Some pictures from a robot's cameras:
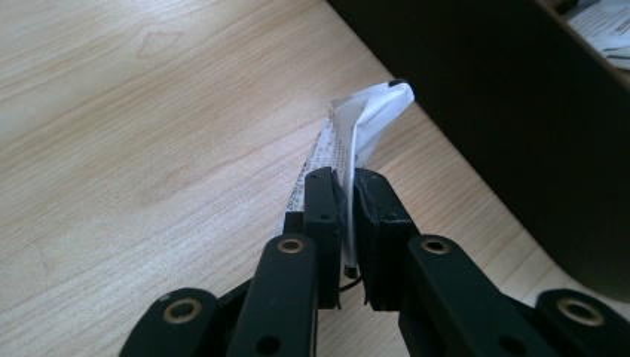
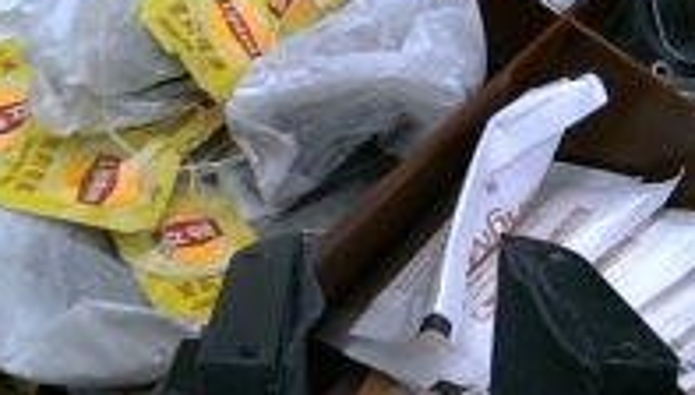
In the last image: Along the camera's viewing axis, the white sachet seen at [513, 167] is 15.0 centimeters out.
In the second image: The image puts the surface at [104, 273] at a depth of 13.3 centimeters.
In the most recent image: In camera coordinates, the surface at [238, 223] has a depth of 15.5 centimeters.
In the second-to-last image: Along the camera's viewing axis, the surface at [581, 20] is 13.9 centimeters out.
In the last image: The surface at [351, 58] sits 13.9 centimeters from the camera.
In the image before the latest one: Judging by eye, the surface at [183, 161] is 12.3 centimeters from the camera.
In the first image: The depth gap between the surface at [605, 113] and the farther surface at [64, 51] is 4.3 centimeters.
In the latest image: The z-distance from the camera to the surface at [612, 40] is 18.6 centimeters.
